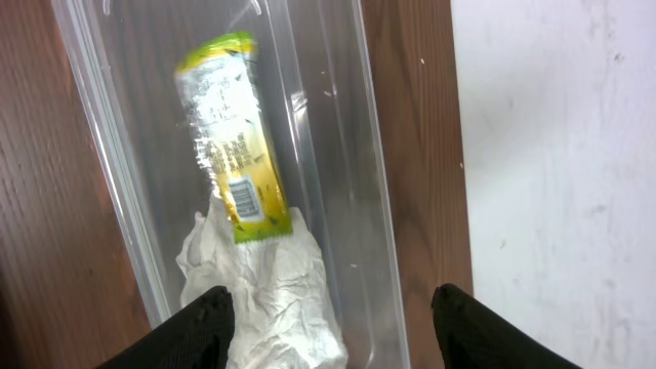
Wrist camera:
For this image, determine the depth of the yellow-green wrapper at (x=231, y=138).
[1] 204 mm [2] 299 mm [3] 139 mm
1
Which is closer to the camera if you compare pixel (x=343, y=110) and pixel (x=144, y=70)?
[1] pixel (x=144, y=70) [2] pixel (x=343, y=110)
1
Work out how far pixel (x=609, y=176) is from the camera's viewpoint.
[1] 270 mm [2] 106 mm [3] 169 mm
1
Estimate the distance from the camera to pixel (x=434, y=64).
[1] 511 mm [2] 1105 mm [3] 347 mm [4] 751 mm
3
